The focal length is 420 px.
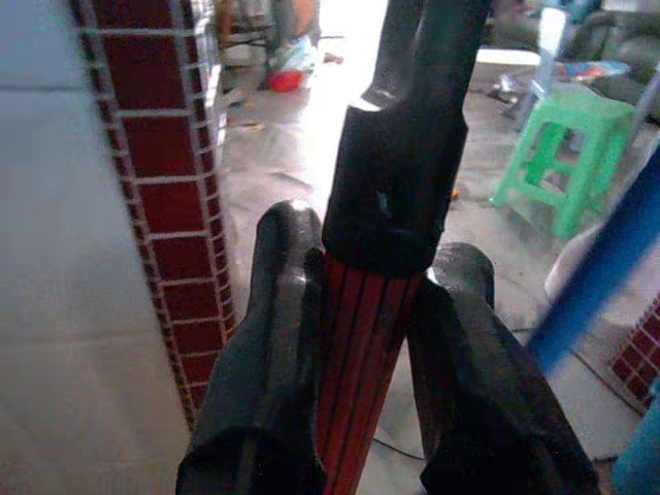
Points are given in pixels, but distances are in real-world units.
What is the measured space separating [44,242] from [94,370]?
0.517 ft

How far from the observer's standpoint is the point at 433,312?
7.4 cm

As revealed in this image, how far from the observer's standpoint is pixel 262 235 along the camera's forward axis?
0.095m

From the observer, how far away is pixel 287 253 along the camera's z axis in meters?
0.083

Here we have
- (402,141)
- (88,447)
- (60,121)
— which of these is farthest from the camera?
(88,447)

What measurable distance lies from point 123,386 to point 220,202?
24.6 cm

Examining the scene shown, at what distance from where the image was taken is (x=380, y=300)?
0.263 ft

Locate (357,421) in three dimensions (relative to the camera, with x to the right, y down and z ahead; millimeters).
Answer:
(5, 39, 94)

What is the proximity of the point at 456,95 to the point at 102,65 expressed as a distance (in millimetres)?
259

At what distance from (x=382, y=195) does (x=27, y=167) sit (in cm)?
31.2

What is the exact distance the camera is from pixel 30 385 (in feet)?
1.368

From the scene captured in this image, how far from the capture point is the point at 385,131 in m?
0.067

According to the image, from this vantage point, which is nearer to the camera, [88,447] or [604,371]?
[88,447]

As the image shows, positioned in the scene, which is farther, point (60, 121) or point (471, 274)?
point (60, 121)

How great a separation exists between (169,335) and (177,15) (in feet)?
0.898

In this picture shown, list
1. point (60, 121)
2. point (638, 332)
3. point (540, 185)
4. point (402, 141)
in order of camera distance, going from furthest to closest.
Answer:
point (540, 185)
point (638, 332)
point (60, 121)
point (402, 141)

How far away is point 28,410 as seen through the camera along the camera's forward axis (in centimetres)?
43.9

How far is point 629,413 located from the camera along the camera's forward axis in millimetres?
882

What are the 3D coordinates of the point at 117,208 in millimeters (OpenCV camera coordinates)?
(-164, -29, 317)

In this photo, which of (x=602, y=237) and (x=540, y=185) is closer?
(x=602, y=237)

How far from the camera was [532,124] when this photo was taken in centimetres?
134.7

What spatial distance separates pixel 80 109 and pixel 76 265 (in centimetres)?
13.3

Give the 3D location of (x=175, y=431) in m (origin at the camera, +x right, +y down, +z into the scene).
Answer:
(-0.187, 0.219, 0.497)
